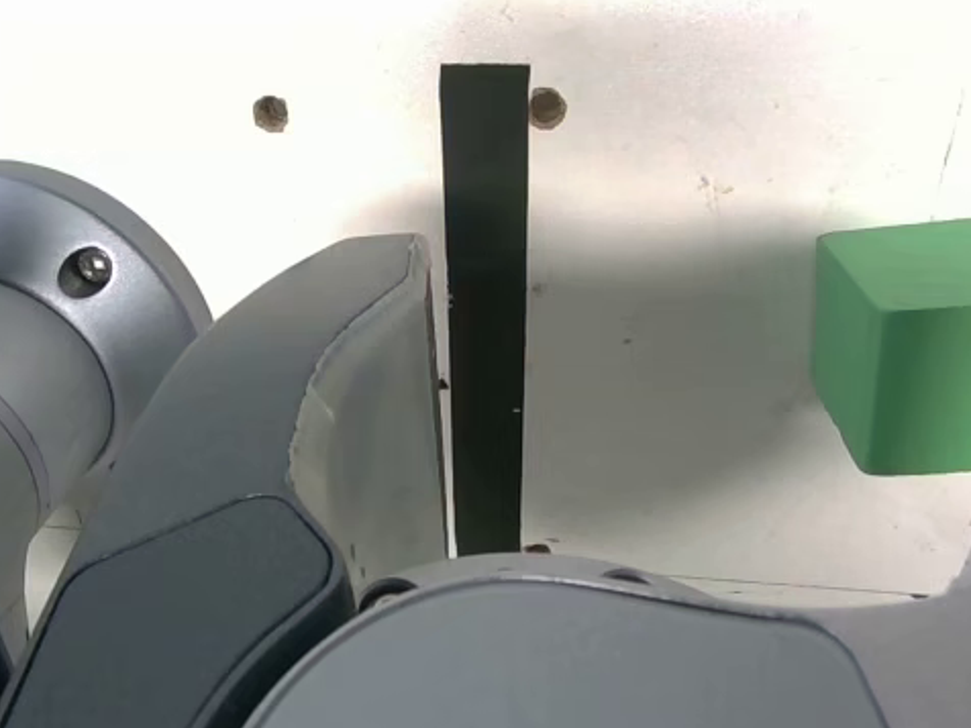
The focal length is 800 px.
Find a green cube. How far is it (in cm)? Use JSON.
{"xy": [943, 319], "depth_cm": 14.8}
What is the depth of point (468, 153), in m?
0.187
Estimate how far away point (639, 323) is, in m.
0.201
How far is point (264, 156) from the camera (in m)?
0.193
